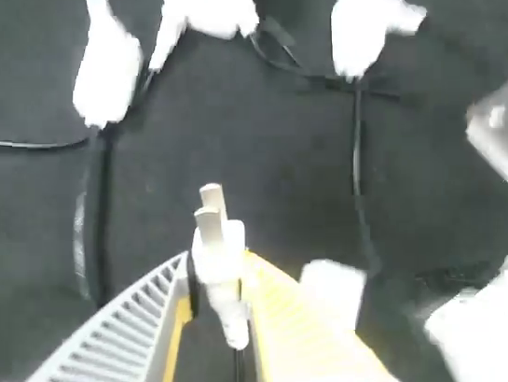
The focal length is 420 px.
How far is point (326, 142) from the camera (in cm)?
27.4
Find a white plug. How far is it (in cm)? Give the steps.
Location: (112, 59)
Endpoints: (100, 127), (116, 18)
Span in pixels = sqrt((116 - 100)^2 + (127 - 18)^2) = 110 px
Real span: about 6.6 cm
Depth = focal length * real span / span in pixels = 420 * 6.6 / 110 = 25.2 cm
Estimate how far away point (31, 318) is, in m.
0.236
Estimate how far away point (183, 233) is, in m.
0.253
